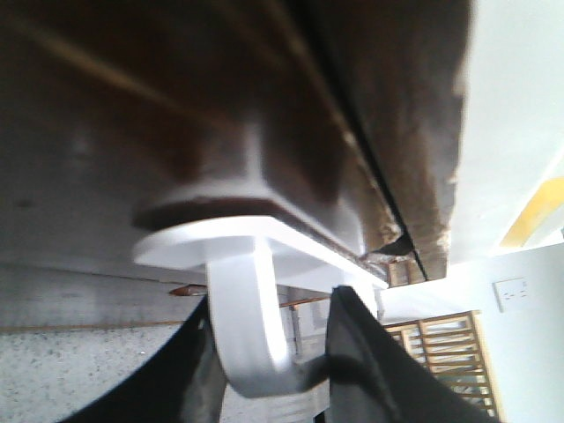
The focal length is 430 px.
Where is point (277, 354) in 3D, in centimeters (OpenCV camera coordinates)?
(-0.1, 3.0, 8.2)

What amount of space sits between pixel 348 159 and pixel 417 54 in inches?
0.83

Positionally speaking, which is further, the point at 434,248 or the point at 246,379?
the point at 434,248

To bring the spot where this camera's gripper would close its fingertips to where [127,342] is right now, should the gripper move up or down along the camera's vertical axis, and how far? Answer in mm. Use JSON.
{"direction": "down", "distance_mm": 68}

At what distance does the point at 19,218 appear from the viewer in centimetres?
6.6

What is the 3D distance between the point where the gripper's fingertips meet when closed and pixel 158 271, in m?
0.04

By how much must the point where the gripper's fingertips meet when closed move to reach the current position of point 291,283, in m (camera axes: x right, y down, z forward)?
(0.003, -0.003, 0.029)

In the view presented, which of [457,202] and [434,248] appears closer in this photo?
[457,202]

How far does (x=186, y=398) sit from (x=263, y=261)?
0.099ft

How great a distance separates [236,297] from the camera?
0.09m

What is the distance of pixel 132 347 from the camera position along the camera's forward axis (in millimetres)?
300

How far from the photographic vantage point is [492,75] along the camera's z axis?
0.06 metres

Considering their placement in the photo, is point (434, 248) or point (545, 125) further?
point (434, 248)

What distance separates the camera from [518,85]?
68 millimetres

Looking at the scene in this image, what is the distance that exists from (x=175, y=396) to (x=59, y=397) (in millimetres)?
216

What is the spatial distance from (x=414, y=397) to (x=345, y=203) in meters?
0.04

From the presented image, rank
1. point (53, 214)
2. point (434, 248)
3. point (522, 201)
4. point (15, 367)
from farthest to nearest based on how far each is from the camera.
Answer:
point (15, 367) > point (434, 248) > point (522, 201) > point (53, 214)

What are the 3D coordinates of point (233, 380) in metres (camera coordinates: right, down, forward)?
(-0.010, 0.037, 0.087)

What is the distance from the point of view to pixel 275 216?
0.09m

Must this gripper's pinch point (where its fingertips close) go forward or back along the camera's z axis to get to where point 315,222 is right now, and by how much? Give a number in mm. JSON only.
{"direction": "back", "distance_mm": 21}

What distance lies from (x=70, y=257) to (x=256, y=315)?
0.135 ft

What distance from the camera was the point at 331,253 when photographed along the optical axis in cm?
12.4

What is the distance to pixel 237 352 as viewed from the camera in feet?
0.28

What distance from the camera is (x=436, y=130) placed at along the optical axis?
0.06 m

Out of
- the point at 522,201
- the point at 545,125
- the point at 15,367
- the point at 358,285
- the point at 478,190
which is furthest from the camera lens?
the point at 15,367

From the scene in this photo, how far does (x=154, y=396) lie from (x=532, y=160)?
97mm

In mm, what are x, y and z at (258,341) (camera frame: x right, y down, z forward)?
(-5, 28, 83)
